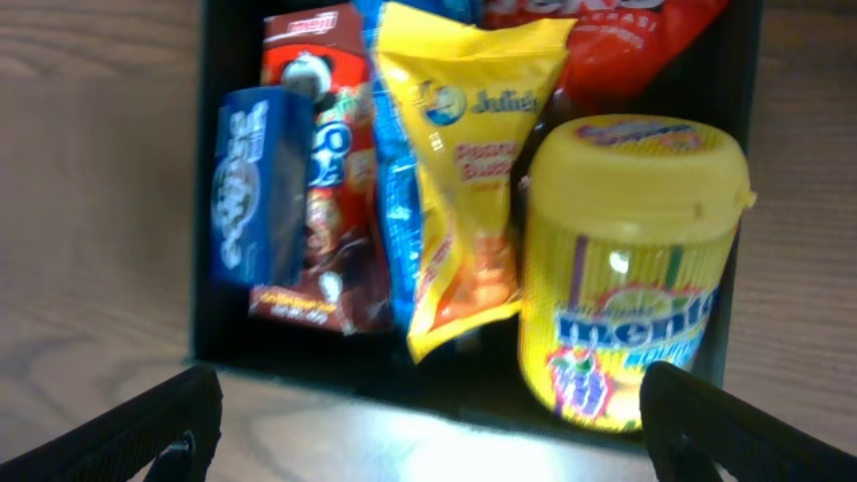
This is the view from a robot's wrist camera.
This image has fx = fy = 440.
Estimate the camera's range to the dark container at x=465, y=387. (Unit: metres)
That's 0.166m.
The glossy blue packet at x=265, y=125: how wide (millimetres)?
Something like 39mm.
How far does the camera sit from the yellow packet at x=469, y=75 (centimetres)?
The yellow packet at x=469, y=75 sits about 14.7cm away.
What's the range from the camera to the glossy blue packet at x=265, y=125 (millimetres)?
165mm.
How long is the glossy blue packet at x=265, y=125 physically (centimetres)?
Somewhere around 7.6cm.
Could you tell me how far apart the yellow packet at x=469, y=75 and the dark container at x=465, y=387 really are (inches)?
It's about 4.5in.
